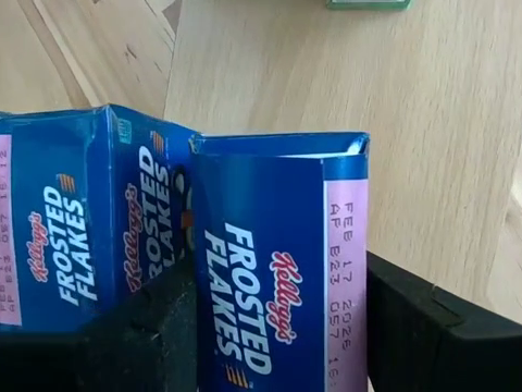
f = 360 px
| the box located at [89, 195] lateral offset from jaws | 0.050 m left |
